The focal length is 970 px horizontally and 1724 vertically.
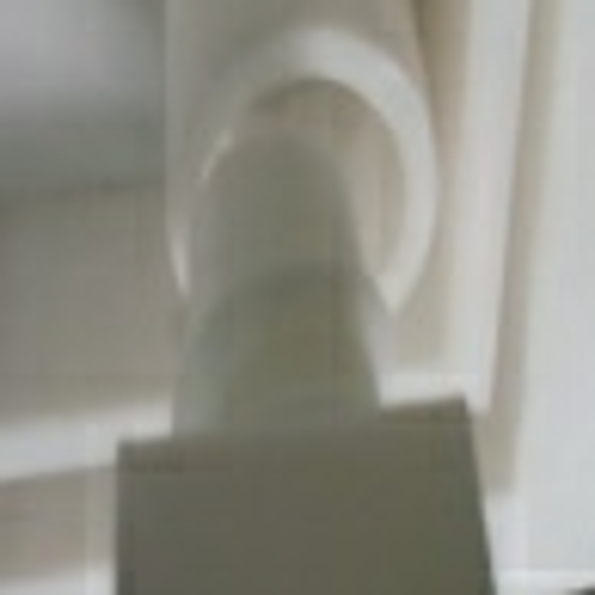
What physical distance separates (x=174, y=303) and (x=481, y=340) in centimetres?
4.4

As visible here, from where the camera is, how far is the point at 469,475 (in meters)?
0.081

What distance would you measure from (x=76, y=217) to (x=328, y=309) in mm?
69

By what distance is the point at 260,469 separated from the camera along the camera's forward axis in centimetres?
8.0

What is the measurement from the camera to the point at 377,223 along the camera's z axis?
0.418 feet

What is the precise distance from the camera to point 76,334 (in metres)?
0.140

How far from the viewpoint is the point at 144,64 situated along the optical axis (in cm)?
14.0

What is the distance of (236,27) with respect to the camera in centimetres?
11.4

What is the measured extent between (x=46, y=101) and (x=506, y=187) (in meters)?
0.066

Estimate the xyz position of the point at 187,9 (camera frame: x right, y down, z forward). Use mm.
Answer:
(-14, -21, 122)

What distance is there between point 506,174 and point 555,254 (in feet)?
0.038

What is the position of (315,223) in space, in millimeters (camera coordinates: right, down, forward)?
(2, -4, 91)

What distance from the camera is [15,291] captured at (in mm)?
143

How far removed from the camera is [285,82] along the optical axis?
0.114 metres

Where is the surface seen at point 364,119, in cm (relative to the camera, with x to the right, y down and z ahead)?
(0.8, -1.2, 11.9)

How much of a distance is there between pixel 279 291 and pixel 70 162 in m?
0.068

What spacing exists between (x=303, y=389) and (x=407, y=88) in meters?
0.039

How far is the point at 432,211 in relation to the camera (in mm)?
125
